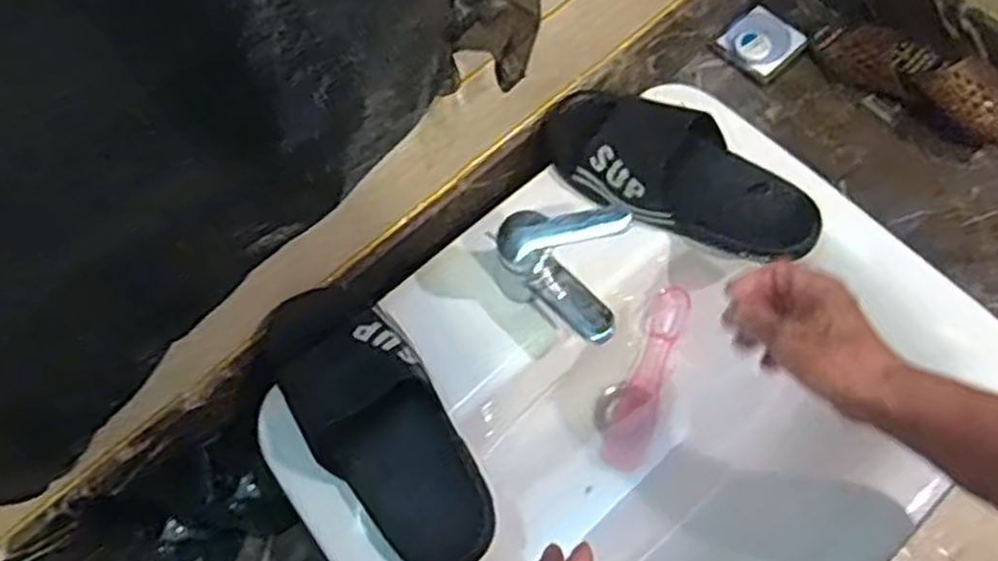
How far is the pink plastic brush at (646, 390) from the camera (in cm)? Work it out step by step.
Opposite edges: (672, 286), (611, 468)
Actual span across the view: about 19.0 cm
Apparent span = sqrt((672 - 611)^2 + (468 - 286)^2) = 192 px
Focal length: about 760 px
Depth = focal length * actual span / apparent span = 760 * 19.0 / 192 = 75.2 cm
